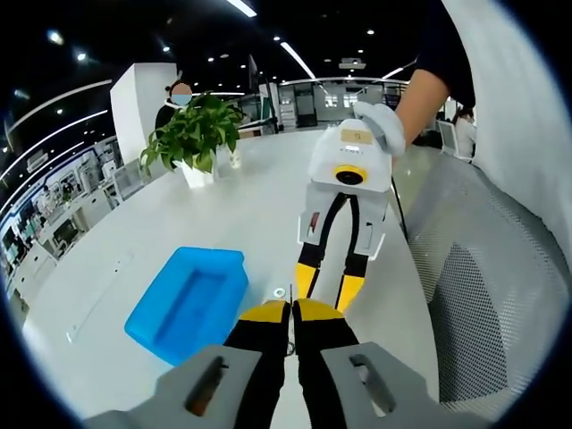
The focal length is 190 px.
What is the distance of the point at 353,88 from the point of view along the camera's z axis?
4.679m

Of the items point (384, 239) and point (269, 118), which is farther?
point (269, 118)

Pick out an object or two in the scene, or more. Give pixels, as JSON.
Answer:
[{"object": "potted plant", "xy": [198, 143]}]

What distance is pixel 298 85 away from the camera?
15.902 feet

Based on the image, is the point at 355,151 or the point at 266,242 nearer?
the point at 355,151

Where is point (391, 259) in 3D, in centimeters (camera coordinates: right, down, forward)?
(15.7, 6.7, 25.4)

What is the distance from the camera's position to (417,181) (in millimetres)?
2255

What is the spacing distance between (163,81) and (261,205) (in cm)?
359.7

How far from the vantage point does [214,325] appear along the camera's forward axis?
0.163 meters

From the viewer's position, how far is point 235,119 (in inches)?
22.46

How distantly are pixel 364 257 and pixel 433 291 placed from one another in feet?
0.497

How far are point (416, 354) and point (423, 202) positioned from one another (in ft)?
0.843

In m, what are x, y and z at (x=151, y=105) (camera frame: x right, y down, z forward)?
(-2.268, -1.822, 2.076)

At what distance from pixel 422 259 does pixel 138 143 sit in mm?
3521

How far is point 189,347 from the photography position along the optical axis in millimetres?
166

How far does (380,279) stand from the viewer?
0.753 feet

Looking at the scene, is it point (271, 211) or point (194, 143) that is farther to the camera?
point (194, 143)

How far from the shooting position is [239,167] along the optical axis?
78.9 centimetres
